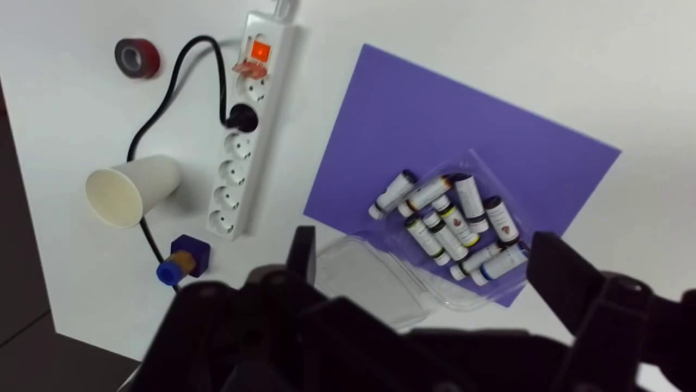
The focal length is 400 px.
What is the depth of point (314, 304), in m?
0.101
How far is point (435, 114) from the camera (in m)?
0.493
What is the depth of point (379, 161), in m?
0.534
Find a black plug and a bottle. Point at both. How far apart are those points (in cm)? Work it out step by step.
Black plug: pixel (242, 120), depth: about 49.6 cm
Bottle: pixel (446, 207), depth: about 51.5 cm
Offset across the image: about 27.9 cm
Depth offset = 51.5 - 49.6 = 1.9 cm
Straight-line distance = sqrt(offset across the image^2 + depth offset^2) = sqrt(27.9^2 + 1.9^2) = 28.0 cm
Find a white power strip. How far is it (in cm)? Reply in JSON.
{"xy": [269, 33], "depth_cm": 46.8}
